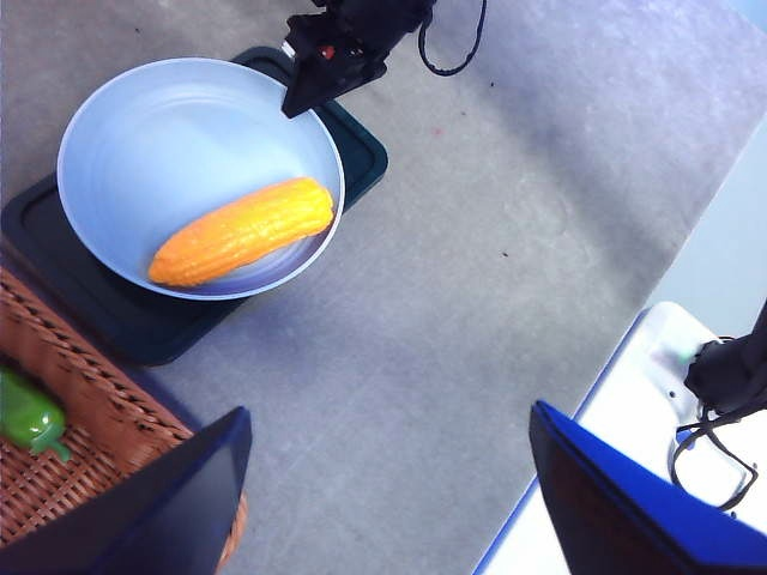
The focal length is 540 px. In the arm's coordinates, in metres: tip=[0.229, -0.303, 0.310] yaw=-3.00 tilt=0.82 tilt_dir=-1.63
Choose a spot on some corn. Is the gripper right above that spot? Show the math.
Corn: at (240, 230)
Going straight down, the gripper lands at: (306, 505)
Offset right in the picture: about -0.063 m
Offset up in the picture: about 0.181 m
Picture right, in the arm's axes = (cos(yaw), sin(yaw)) = (cos(-3.00), sin(-3.00)) = (-0.990, -0.141)
Picture up, in the arm's axes = (-sin(yaw), cos(yaw)) = (0.141, -0.990)
Move = offset right * picture right + offset up * picture up = -0.063 * (-0.990, -0.141) + 0.181 * (0.141, -0.990) = (0.088, -0.170) m
Goal = tip + move = (0.229, -0.303) + (0.088, -0.170) = (0.317, -0.473) m
Distance to move = sqrt(0.088^2 + (-0.170)^2) = 0.191 m
Lined up (within 0.02 m)? 0.191 >= 0.02, so no
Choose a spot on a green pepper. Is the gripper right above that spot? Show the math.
Green pepper: at (30, 419)
Going straight down, the gripper lands at: (306, 505)
Offset right in the picture: about -0.164 m
Offset up in the picture: about 0.041 m
Picture right, in the arm's axes = (cos(yaw), sin(yaw)) = (cos(-3.00), sin(-3.00)) = (-0.990, -0.141)
Picture up, in the arm's axes = (-sin(yaw), cos(yaw)) = (0.141, -0.990)
Move = offset right * picture right + offset up * picture up = -0.164 * (-0.990, -0.141) + 0.041 * (0.141, -0.990) = (0.168, -0.017) m
Goal = tip + move = (0.229, -0.303) + (0.168, -0.017) = (0.397, -0.320) m
Distance to move = sqrt(0.168^2 + (-0.017)^2) = 0.169 m
Lined up (within 0.02 m)? 0.169 >= 0.02, so no
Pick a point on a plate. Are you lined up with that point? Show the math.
Plate: at (180, 132)
Going straight down, the gripper lands at: (306, 505)
Offset right in the picture: about -0.123 m
Offset up in the picture: about 0.283 m
Picture right, in the arm's axes = (cos(yaw), sin(yaw)) = (cos(-3.00), sin(-3.00)) = (-0.990, -0.141)
Picture up, in the arm's axes = (-sin(yaw), cos(yaw)) = (0.141, -0.990)
Move = offset right * picture right + offset up * picture up = -0.123 * (-0.990, -0.141) + 0.283 * (0.141, -0.990) = (0.162, -0.263) m
Goal = tip + move = (0.229, -0.303) + (0.162, -0.263) = (0.391, -0.566) m
Distance to move = sqrt(0.162^2 + (-0.263)^2) = 0.309 m
Lined up (within 0.02 m)? 0.309 >= 0.02, so no
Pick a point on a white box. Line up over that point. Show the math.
White box: at (653, 395)
Going straight down, the gripper lands at: (306, 505)
Offset right in the picture: about 0.298 m
Offset up in the picture: about 0.095 m
Picture right, in the arm's axes = (cos(yaw), sin(yaw)) = (cos(-3.00), sin(-3.00)) = (-0.990, -0.141)
Picture up, in the arm's axes = (-sin(yaw), cos(yaw)) = (0.141, -0.990)
Move = offset right * picture right + offset up * picture up = 0.298 * (-0.990, -0.141) + 0.095 * (0.141, -0.990) = (-0.282, -0.136) m
Goal = tip + move = (0.229, -0.303) + (-0.282, -0.136) = (-0.053, -0.439) m
Distance to move = sqrt((-0.282)^2 + (-0.136)^2) = 0.313 m
Lined up before moving (within 0.02 m)? 0.313 >= 0.02, so no
